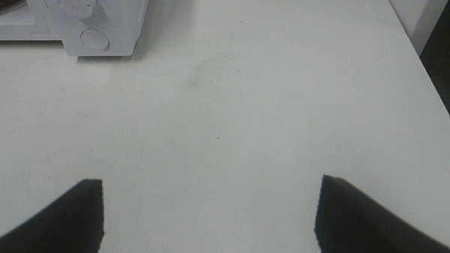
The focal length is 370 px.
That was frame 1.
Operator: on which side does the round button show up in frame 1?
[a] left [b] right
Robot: a
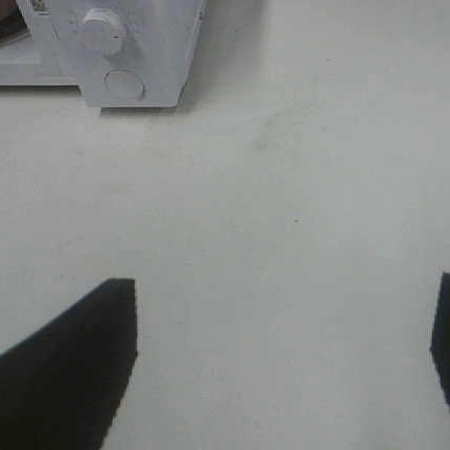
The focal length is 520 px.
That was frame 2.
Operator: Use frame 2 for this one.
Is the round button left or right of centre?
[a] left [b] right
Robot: a
